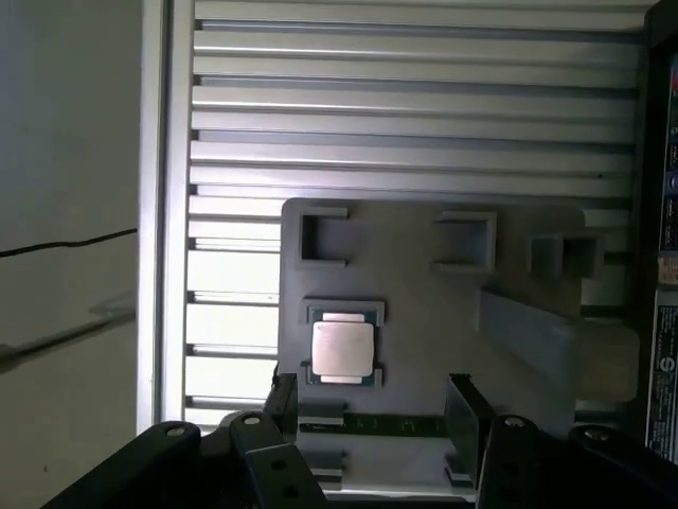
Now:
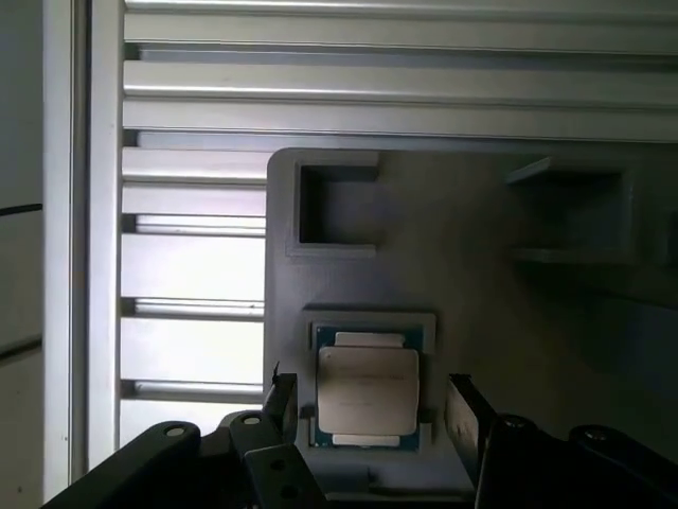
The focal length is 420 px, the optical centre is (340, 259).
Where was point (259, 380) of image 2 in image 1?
[274, 343]
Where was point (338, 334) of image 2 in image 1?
[324, 314]
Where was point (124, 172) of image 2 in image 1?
[190, 211]
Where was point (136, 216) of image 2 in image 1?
[197, 239]
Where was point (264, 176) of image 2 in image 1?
[280, 215]
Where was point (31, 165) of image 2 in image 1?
[59, 175]
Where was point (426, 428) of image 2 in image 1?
[378, 372]
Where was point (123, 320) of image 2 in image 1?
[188, 306]
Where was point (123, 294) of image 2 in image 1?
[188, 289]
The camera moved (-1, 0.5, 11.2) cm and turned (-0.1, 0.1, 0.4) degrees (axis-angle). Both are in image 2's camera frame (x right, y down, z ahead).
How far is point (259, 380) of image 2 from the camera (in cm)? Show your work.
Same point in image 1: (274, 343)
Lens distortion: small
Without the rotation = (274, 343) rotated by (0.1, -0.1, -0.4) degrees = (274, 343)
Shift in y = 343 - 380 = -37 px
Pixels from centre = 343 - 259 = 84 px
Depth = (focal length * move down - pixels from centre * move ahead) / shift = (420 * 0.5 - 84 * 11.2) / (-37) = (210 - 940.8) / (-37) = -730.8 / (-37) = 19.8 cm
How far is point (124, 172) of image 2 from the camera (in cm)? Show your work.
Same point in image 1: (190, 211)
Lens distortion: small
Without the rotation = (190, 211) rotated by (0.1, -0.1, -0.4) degrees = (189, 211)
Shift in x = 189 - 124 = 65 px
Pixels from centre = 189 - 340 = -151 px
Depth = (focal length * move right - pixels from centre * move ahead) / shift = (420 * (-1) - (-151) * 11.2) / 65 = (-420 - (-1691.2)) / 65 = 1271.2 / 65 = 19.6 cm
